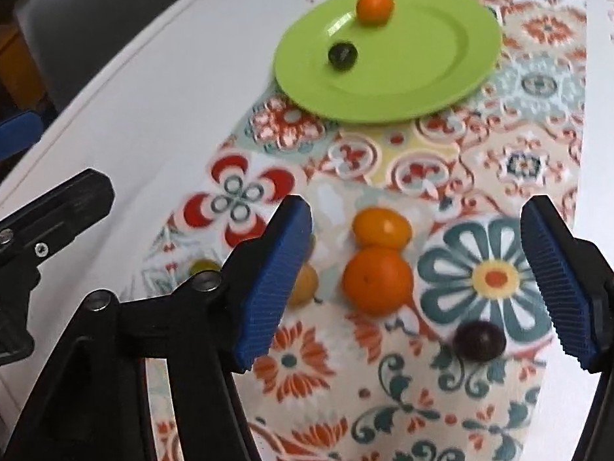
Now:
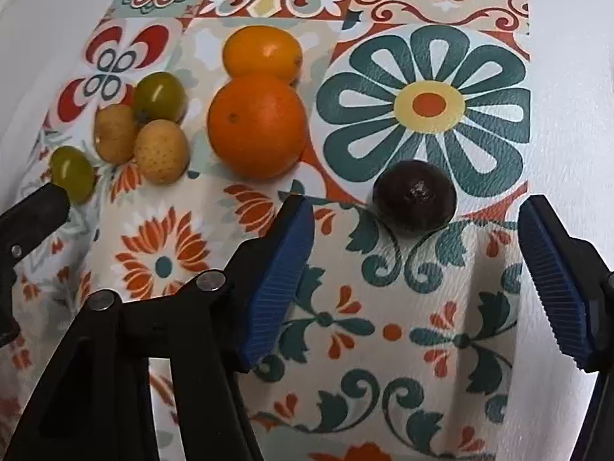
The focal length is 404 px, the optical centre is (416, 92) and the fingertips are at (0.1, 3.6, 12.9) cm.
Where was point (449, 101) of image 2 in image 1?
[510, 277]
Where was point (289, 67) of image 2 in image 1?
[402, 243]
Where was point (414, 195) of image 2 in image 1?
[481, 342]
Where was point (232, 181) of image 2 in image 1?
[350, 310]
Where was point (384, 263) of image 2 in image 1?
[453, 378]
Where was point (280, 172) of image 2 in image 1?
[391, 314]
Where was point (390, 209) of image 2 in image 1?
[462, 347]
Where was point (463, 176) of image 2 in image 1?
[512, 329]
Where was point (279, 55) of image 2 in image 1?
[396, 234]
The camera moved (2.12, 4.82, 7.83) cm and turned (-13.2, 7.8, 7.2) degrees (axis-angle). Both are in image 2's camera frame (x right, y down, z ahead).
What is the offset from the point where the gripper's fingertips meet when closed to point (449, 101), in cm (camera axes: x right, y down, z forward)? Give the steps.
In image 1: (510, 277)
Lens distortion: too large to triangulate
Depth by eye: about 16.9 cm
Right of the camera = (x - centre x) * depth / focal length = (449 - 416) * 16.9 / 404 = 1.4 cm
Down from the camera = (y - centre y) * depth / focal length = (101 - 92) * 16.9 / 404 = 0.4 cm
Offset = (right, down, depth) - fingertips = (1.4, 0.4, 16.9) - (0.1, 3.6, 12.9) = (1.3, -3.2, 4.0) cm
Between the fingers? no
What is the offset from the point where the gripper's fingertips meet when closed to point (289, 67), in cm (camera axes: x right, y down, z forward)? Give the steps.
In image 1: (402, 243)
Lens distortion: too large to triangulate
Depth by eye: about 16.2 cm
Right of the camera = (x - centre x) * depth / focal length = (289 - 416) * 16.2 / 404 = -5.1 cm
Down from the camera = (y - centre y) * depth / focal length = (67 - 92) * 16.2 / 404 = -1.0 cm
Offset = (right, down, depth) - fingertips = (-5.1, -1.0, 16.2) - (0.1, 3.6, 12.9) = (-5.2, -4.6, 3.3) cm
Between the fingers? no
